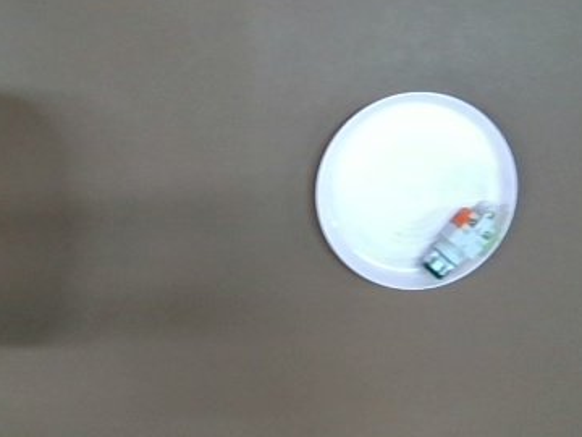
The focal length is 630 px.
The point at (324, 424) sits 64 centimetres from the camera.
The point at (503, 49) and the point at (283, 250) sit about 28 centimetres from each other.
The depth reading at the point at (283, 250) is 61 centimetres.
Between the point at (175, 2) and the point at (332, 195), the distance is 23 centimetres.
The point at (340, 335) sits 63 centimetres from the camera.
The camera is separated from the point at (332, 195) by 60 centimetres.
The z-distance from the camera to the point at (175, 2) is 58 centimetres.
